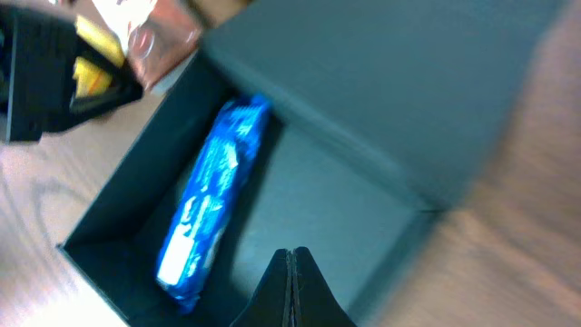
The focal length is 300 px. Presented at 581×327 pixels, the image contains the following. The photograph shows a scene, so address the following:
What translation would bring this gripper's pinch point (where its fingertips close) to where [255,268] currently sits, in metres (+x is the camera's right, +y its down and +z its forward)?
(-0.028, 0.057, 0.160)

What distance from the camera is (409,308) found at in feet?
0.738

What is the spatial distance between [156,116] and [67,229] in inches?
7.62

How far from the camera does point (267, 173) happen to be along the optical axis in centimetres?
26.5

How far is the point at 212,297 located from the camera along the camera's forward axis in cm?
25.9

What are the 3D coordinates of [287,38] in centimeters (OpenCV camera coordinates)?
(-0.1, -8.8, 21.0)

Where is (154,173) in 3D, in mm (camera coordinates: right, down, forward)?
(-115, 10, 253)

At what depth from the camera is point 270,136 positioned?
10.59 inches

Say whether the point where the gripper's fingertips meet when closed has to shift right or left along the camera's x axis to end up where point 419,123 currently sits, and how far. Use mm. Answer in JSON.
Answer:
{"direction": "right", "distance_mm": 81}

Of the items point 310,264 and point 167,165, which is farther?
point 167,165

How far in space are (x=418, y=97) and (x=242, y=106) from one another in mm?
135

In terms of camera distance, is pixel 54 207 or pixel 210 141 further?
pixel 54 207

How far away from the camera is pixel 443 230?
0.228m

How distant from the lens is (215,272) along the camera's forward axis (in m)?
0.262

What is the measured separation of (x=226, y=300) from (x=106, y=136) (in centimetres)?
21.2

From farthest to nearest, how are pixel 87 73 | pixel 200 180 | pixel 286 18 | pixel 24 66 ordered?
pixel 87 73 → pixel 200 180 → pixel 286 18 → pixel 24 66

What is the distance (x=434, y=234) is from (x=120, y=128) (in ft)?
1.043

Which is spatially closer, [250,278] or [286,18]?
[286,18]

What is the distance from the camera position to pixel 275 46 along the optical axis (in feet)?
0.673

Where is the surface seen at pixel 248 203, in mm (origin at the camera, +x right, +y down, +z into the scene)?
(-36, 37, 265)

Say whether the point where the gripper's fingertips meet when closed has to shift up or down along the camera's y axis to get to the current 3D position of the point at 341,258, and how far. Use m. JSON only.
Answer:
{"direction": "down", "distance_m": 0.044}

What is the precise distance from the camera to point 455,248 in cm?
22.4

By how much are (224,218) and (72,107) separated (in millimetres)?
132

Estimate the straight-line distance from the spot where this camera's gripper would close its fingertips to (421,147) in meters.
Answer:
0.118

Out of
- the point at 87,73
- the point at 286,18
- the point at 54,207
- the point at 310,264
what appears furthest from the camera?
the point at 54,207

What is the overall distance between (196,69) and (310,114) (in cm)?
10.0

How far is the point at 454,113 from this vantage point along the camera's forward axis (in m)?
0.186
